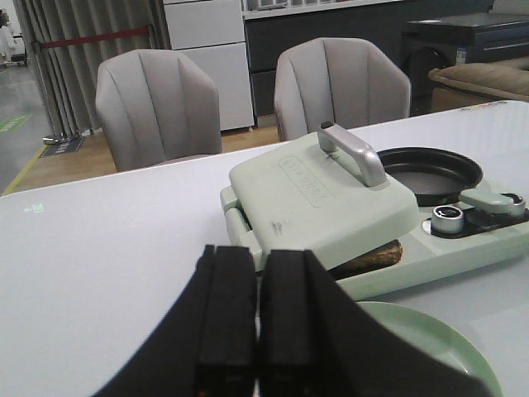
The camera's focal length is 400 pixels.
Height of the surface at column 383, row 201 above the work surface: 12.5 centimetres
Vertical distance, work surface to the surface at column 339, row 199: 11.9 centimetres
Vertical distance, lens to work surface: 32.9 centimetres
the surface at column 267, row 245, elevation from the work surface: 9.5 centimetres
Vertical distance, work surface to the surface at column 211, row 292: 26.9 centimetres
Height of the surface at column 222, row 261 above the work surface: 26.8 centimetres
